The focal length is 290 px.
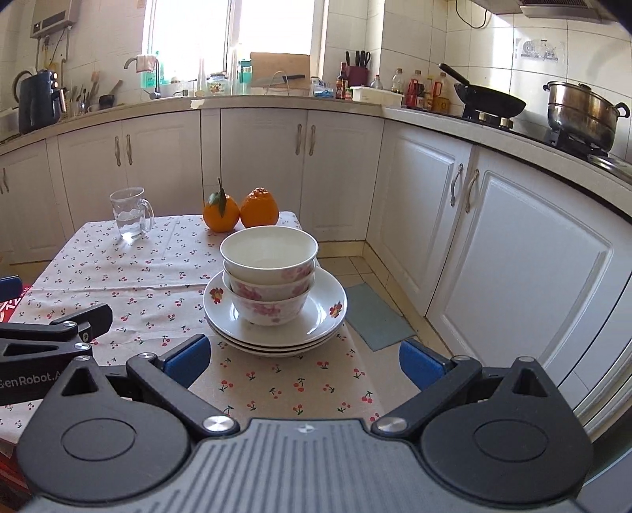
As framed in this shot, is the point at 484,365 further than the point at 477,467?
Yes

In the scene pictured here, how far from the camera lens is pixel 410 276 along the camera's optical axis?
3.860 ft

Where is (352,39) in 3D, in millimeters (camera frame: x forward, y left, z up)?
(1379, -287, 1426)

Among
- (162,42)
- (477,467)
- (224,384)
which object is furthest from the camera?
(162,42)

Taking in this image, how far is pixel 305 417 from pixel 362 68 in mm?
1779

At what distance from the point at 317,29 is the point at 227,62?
1.963ft

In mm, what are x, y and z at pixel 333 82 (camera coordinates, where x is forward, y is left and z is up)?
(1500, -162, 1132)

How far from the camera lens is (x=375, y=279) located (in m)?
1.475

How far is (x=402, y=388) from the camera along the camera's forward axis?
93.1 cm

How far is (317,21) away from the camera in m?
1.331

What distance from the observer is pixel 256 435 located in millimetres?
51

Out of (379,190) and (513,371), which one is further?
(379,190)

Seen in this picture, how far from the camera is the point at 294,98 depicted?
3.578 ft

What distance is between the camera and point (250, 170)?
126.9 cm

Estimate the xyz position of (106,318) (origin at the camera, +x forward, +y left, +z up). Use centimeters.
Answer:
(15.1, 12.4, -3.0)

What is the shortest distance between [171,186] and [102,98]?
83.8 centimetres

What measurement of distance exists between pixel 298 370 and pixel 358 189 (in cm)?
125.1

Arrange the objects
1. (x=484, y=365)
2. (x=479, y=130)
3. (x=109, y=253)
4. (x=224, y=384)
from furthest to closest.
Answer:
(x=484, y=365), (x=479, y=130), (x=109, y=253), (x=224, y=384)

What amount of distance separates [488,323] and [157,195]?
142.6 centimetres

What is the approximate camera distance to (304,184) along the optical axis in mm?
1363

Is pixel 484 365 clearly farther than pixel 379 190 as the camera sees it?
No

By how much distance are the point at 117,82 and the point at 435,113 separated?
1.696 meters

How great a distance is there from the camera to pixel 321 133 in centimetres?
123.5
